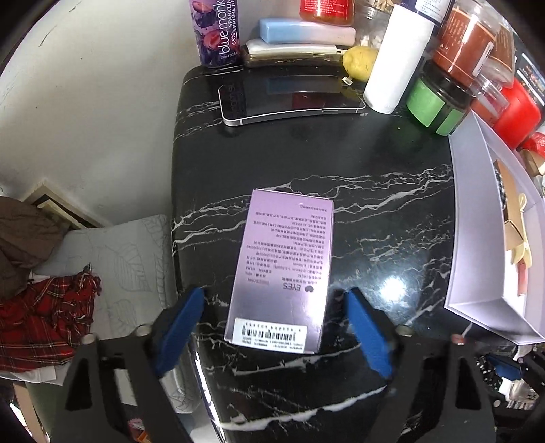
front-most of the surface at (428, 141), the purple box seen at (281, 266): purple box seen at (281, 266)
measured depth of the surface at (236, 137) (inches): 6.2
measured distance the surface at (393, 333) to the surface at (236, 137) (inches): 6.6
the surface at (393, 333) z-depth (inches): 2.6
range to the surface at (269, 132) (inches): 6.3
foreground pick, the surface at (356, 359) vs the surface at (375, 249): surface at (356, 359)
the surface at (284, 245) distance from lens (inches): 4.4
